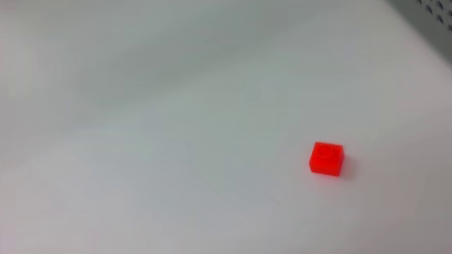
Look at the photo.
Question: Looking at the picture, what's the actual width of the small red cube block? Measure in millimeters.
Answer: About 17 mm

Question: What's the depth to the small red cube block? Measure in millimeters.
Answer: About 291 mm

